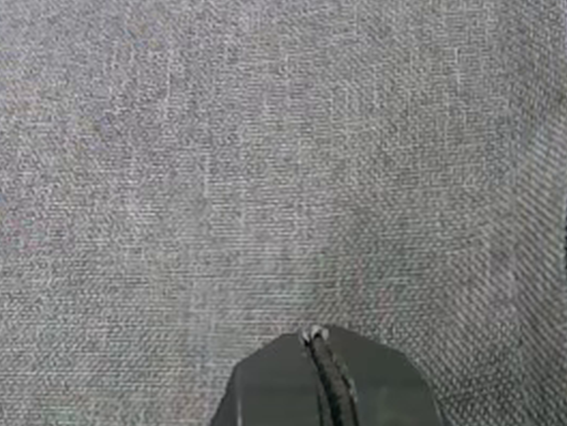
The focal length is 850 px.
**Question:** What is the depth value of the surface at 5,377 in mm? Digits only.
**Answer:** 104

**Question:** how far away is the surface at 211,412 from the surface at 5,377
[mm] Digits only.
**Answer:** 29

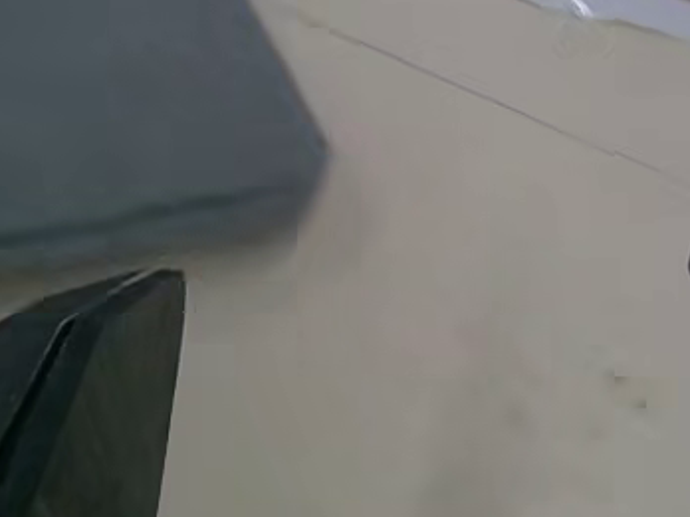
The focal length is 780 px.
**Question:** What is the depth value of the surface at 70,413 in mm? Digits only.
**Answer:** 64

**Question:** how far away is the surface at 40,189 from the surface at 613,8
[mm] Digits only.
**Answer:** 322

